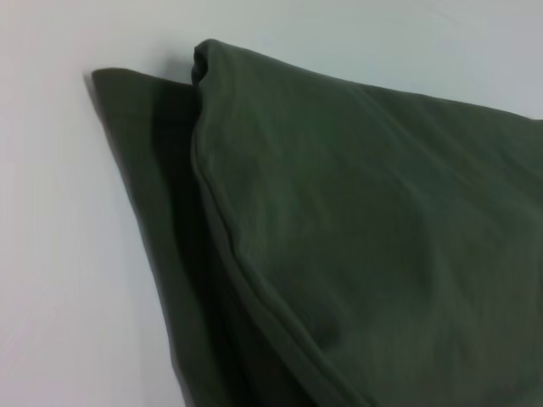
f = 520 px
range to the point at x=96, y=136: 20.3 cm
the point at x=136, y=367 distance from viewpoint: 17.7 cm
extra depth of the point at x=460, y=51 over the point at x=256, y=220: 26.4 cm
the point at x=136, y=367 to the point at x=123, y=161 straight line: 7.9 cm
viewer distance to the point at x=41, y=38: 20.4 cm
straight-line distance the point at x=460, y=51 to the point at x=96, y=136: 39.1 cm
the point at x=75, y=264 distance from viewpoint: 17.8 cm
